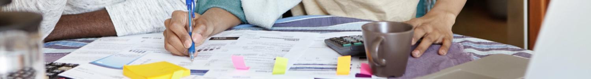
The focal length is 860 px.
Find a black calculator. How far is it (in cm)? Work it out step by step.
Pixel: (347, 45)
Opposite edges: (324, 42), (365, 47)
Span in pixels = √((365 − 324)² + (47 − 42)²) = 41 px
Physical span ≈ 10.5 cm
Depth = focal length × physical span / span in pixels = 860 × 10.5 / 41 = 220.2 cm
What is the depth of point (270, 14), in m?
2.69
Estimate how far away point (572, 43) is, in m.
1.60
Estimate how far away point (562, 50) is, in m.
1.60
